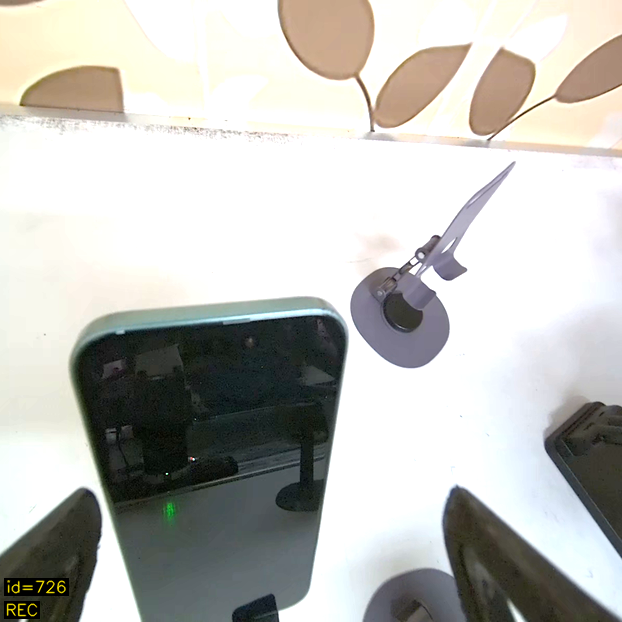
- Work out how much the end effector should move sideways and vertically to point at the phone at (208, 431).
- Left: 1.8 cm, up: 1.5 cm
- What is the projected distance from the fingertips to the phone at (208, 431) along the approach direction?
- 1.2 cm
